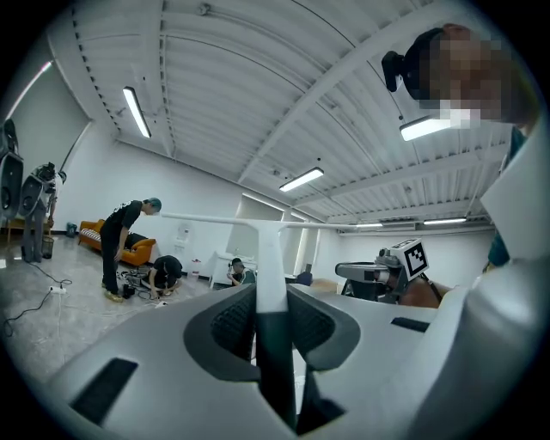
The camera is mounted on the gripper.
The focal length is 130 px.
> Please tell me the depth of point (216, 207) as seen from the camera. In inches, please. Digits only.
128.0
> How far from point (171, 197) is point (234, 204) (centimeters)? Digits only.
163.6
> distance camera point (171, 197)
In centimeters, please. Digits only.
268.1
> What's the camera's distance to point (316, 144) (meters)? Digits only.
1.818
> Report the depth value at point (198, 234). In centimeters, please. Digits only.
295.9
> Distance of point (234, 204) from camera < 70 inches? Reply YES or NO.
NO
